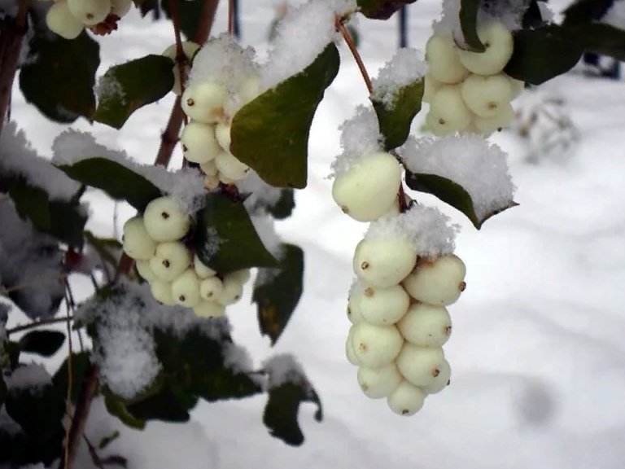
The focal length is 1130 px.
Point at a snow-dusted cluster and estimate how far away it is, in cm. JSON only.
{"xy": [217, 107], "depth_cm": 21.5}
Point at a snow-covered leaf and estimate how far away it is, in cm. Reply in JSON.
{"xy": [283, 123], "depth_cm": 18.9}
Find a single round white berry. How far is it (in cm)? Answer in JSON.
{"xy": [369, 186], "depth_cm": 18.6}
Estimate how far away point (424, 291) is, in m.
0.192
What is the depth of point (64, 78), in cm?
29.3
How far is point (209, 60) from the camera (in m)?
0.217
